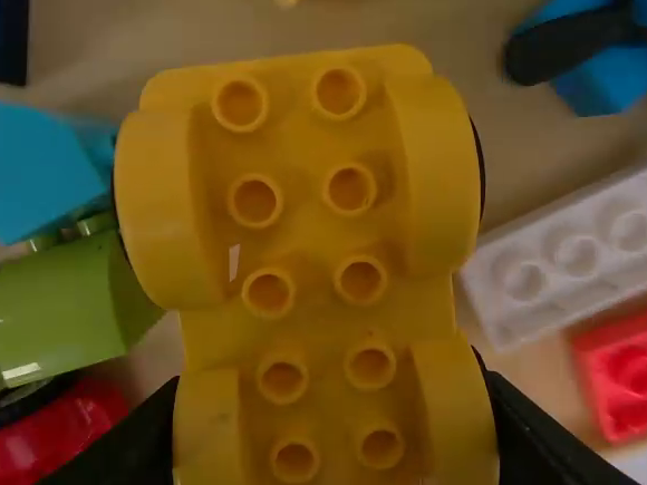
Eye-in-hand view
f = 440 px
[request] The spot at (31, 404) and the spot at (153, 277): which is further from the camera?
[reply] The spot at (31, 404) is the farther one.
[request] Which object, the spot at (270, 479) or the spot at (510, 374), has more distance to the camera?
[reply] The spot at (510, 374).
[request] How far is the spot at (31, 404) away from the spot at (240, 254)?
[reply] ~84 millimeters
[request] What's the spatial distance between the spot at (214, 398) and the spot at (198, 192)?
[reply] It comes to 34 millimeters.
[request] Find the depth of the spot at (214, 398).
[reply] 72 millimeters or so.
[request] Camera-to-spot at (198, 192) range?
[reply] The spot at (198, 192) sits about 67 millimeters away.
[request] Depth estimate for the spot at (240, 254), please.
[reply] The camera is 75 millimeters from the spot at (240, 254).
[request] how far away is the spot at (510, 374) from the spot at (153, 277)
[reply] Approximately 120 millimeters.
